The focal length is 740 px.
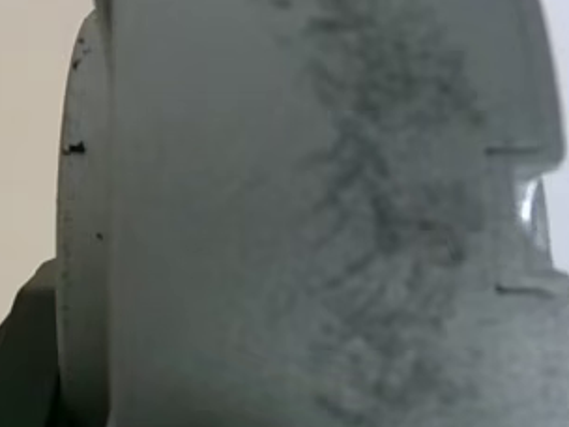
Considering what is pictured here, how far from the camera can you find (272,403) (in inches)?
2.19

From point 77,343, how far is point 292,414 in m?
0.021

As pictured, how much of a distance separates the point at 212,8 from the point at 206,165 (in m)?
0.013

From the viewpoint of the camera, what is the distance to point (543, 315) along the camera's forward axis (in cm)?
5.9

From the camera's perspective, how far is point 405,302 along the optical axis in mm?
57

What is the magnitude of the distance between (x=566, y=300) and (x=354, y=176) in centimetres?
1.9

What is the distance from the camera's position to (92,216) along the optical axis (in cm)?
6.3

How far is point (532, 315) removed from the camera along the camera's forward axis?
2.30 inches

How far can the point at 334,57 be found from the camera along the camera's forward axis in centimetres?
5.9

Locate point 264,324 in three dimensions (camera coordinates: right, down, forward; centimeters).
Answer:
(-0.2, 0.8, 5.6)

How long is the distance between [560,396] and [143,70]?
41mm

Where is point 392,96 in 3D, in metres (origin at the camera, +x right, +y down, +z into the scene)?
(0.008, -0.009, 0.059)

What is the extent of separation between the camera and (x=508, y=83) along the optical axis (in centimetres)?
6.0

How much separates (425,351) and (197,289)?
18 millimetres

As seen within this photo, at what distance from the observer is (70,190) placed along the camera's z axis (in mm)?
64

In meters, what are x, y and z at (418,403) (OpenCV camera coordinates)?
(0.010, 0.014, 0.057)

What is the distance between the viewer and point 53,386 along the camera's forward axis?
6.6 centimetres
